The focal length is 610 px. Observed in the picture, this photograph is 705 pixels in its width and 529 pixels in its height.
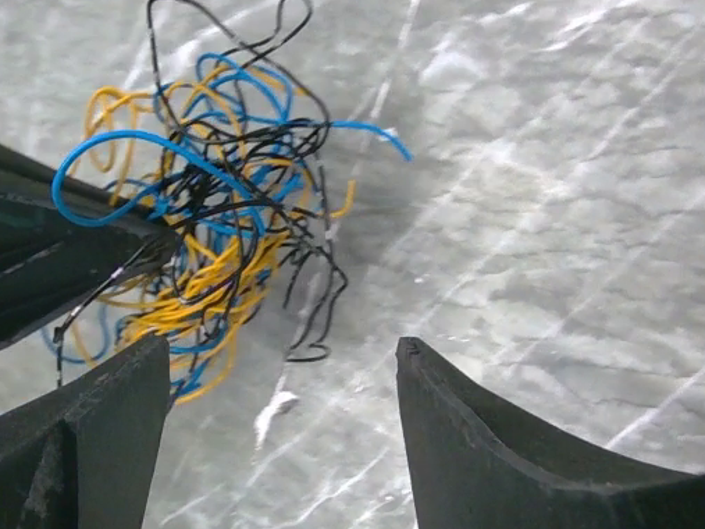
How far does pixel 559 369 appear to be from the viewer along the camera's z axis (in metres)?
0.222

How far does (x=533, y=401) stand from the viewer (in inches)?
8.88

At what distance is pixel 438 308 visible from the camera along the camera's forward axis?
24.1 centimetres

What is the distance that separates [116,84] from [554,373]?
0.861ft

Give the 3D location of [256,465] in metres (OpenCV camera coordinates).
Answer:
(-0.045, 0.094, 0.279)

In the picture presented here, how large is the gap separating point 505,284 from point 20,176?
0.564 ft

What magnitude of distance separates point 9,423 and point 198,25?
0.254 meters

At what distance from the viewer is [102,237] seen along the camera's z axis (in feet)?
0.650

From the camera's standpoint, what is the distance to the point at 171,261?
9.34 inches

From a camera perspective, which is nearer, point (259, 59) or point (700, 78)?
point (700, 78)

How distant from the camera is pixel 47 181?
18.9 centimetres

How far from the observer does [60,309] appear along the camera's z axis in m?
0.198

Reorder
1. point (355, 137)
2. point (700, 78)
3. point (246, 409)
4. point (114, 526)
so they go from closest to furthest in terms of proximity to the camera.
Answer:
point (114, 526)
point (700, 78)
point (355, 137)
point (246, 409)

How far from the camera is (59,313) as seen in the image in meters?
0.199

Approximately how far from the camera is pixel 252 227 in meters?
0.219

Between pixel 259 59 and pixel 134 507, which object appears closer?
pixel 134 507

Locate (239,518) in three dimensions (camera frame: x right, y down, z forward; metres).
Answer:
(-0.054, 0.122, 0.284)

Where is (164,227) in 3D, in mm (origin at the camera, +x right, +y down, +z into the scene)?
(-66, -13, 206)

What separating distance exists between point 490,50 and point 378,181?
6.5 centimetres

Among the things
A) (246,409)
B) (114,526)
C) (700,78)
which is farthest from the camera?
(246,409)

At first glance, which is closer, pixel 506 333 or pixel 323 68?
pixel 506 333

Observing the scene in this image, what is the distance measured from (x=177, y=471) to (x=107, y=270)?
14.2 centimetres

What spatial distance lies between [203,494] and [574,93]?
243mm
